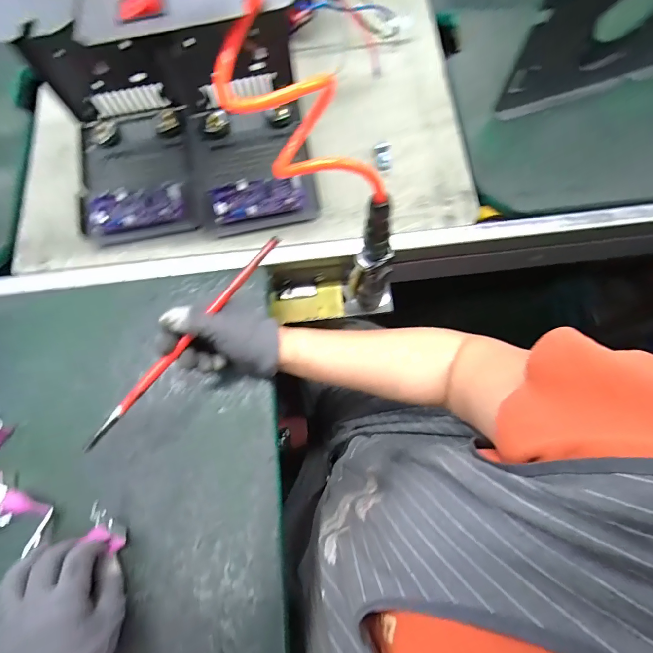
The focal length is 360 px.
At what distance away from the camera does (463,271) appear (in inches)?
21.29

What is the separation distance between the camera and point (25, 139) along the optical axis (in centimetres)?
52.0

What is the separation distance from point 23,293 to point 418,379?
482 mm

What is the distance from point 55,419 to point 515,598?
1.515 feet

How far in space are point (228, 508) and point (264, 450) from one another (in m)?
0.067

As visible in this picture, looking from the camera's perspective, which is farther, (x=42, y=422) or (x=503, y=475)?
(x=42, y=422)

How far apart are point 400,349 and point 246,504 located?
0.226m

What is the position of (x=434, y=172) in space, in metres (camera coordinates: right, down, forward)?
(0.141, -0.202, 0.476)

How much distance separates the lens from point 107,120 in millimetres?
492

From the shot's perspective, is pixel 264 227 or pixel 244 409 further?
pixel 264 227

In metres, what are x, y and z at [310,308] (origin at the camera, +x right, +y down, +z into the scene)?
(-0.022, -0.026, 0.508)

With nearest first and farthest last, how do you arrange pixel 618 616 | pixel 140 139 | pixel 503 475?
pixel 618 616 → pixel 503 475 → pixel 140 139

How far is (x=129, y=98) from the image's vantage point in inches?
18.92

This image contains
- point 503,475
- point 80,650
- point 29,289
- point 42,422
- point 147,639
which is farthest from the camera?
point 29,289

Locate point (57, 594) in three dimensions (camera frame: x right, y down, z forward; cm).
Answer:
(-22.0, 22.0, 29.8)

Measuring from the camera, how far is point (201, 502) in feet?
1.242

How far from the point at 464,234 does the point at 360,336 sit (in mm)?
196

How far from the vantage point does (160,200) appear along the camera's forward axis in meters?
0.454

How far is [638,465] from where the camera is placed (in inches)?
5.84

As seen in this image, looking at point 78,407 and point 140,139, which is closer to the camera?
point 78,407

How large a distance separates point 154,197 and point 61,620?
1.413ft

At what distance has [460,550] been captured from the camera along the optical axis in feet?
0.691

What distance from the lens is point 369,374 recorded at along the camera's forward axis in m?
0.378
